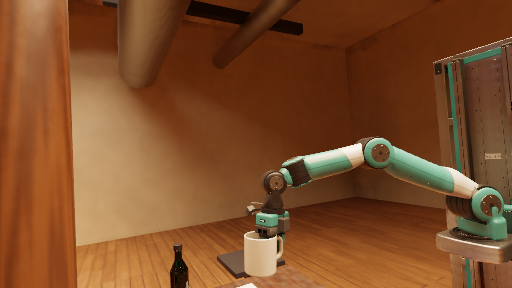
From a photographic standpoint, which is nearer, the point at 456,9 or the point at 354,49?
the point at 456,9

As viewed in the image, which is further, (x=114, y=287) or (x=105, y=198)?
(x=105, y=198)

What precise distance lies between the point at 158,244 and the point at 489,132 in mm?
4408

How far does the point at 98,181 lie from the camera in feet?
15.113

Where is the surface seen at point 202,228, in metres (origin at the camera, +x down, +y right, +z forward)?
(1.605, -1.016, 5.043)

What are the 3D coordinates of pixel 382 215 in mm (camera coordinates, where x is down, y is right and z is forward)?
(1397, 2471, 5187)

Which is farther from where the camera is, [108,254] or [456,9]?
[456,9]

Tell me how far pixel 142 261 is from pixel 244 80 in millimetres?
4099

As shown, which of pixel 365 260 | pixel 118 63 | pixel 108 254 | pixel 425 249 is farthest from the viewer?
pixel 118 63

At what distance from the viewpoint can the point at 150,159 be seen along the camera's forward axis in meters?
5.014

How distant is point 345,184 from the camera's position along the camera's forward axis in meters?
7.250

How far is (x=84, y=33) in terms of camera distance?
4650 mm

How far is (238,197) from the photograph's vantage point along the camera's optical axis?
5785 mm

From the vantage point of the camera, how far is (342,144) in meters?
7.292

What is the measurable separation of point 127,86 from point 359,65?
5.723m

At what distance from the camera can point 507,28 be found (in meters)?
4.436

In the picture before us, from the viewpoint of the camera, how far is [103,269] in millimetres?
3377

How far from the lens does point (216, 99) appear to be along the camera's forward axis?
5.695 m

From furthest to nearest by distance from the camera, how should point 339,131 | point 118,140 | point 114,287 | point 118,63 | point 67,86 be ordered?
1. point 339,131
2. point 118,140
3. point 118,63
4. point 114,287
5. point 67,86

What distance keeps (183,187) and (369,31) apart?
5.741 meters

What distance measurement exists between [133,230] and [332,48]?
655.4 centimetres

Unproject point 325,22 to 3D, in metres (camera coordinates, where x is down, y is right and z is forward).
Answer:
(-2.728, 1.560, 5.961)

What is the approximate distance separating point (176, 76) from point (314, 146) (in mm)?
3731
